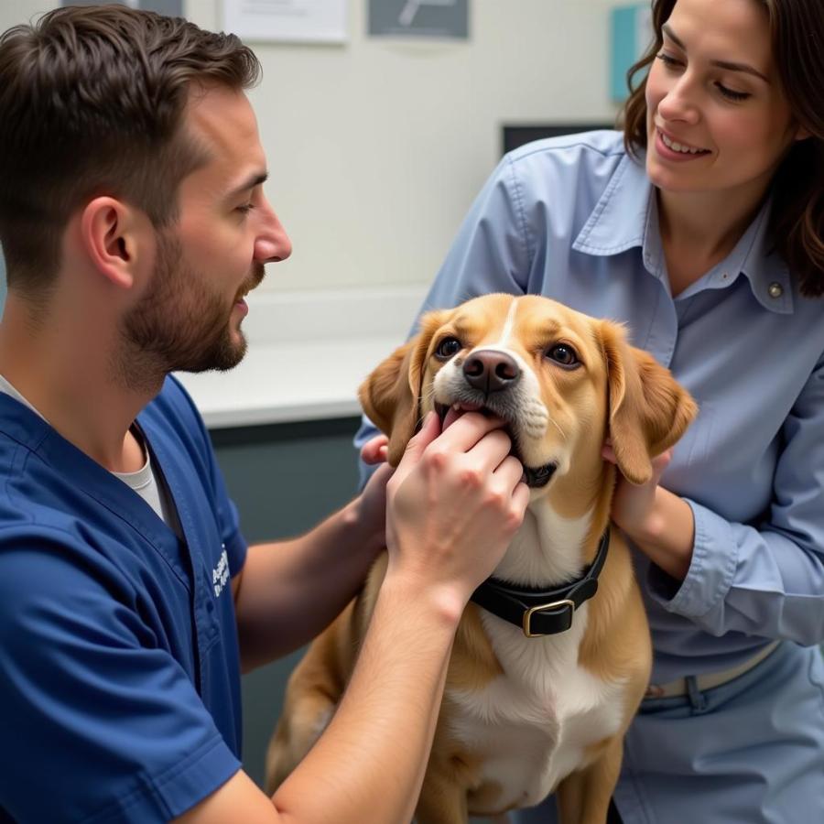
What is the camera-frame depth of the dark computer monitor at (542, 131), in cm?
258.0
